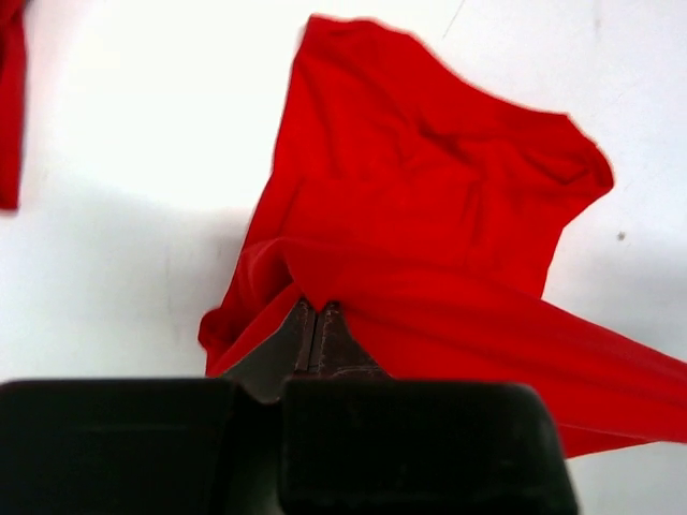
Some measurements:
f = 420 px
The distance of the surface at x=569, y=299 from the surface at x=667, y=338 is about 11.0 centimetres.
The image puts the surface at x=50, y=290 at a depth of 25.8 centimetres.
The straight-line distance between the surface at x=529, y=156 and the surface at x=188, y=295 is 25.6 centimetres.
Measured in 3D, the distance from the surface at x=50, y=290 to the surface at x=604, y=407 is 30.5 centimetres.
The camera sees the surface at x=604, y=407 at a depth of 17.7 centimetres.
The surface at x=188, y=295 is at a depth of 27.5 centimetres.
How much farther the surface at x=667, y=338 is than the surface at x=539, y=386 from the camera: 19.1 centimetres.
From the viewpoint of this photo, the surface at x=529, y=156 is 30.0 centimetres away.
